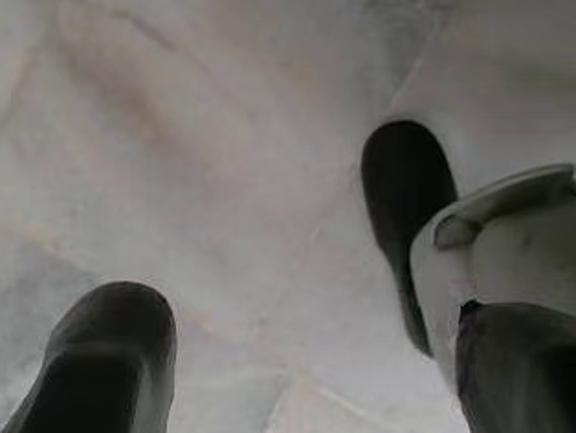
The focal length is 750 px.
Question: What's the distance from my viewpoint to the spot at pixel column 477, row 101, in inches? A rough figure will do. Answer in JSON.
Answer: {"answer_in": 24}

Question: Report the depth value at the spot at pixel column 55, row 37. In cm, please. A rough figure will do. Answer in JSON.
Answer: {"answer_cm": 62}

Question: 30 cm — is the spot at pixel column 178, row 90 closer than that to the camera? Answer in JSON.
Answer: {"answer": false}

